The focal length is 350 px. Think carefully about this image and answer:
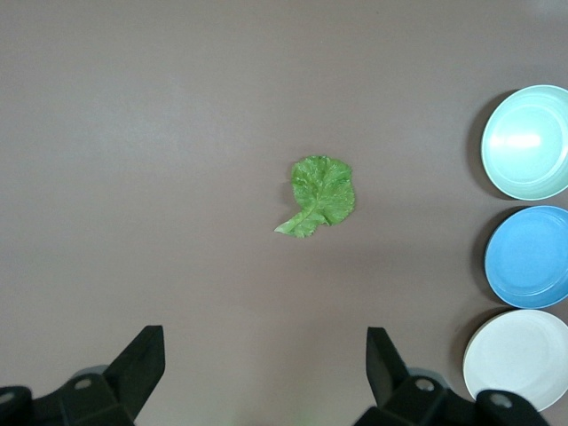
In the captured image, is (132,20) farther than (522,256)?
No

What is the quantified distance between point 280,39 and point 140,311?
552 mm

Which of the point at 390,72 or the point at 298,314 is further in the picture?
the point at 298,314

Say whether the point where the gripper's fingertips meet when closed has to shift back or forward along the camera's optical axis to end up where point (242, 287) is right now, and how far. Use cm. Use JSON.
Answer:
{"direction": "forward", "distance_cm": 48.1}

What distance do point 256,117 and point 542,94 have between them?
0.495 m

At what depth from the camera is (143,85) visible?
1.914 feet

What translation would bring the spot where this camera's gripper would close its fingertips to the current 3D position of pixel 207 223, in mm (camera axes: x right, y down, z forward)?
(-134, -51, 460)

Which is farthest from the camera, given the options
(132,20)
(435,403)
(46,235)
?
(46,235)

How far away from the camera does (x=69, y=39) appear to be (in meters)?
0.568

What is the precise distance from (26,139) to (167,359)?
472 millimetres

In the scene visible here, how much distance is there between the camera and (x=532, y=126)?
0.608 m

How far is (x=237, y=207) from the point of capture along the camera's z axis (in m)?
0.622

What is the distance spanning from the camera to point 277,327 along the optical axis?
2.166 ft

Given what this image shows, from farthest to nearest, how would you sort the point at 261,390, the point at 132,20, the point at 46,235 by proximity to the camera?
1. the point at 261,390
2. the point at 46,235
3. the point at 132,20

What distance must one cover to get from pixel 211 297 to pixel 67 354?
303 millimetres

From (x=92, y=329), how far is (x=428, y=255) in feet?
2.139

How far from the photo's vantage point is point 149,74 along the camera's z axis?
58.1 centimetres

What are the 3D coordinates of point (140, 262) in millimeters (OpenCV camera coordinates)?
(-269, 84, 631)

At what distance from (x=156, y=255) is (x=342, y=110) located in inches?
16.68

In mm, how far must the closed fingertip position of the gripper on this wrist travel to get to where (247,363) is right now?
557

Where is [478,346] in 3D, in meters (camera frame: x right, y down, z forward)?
(0.377, 0.255, 0.670)

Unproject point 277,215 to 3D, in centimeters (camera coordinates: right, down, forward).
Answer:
(-1.7, -0.3, 62.7)

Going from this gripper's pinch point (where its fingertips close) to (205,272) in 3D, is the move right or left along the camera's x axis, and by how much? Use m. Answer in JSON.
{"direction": "left", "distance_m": 0.141}

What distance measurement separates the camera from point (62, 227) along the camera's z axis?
61.6cm

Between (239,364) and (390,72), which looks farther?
(239,364)

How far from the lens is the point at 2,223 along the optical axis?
61.2cm

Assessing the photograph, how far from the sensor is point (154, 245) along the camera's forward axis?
62.7 cm
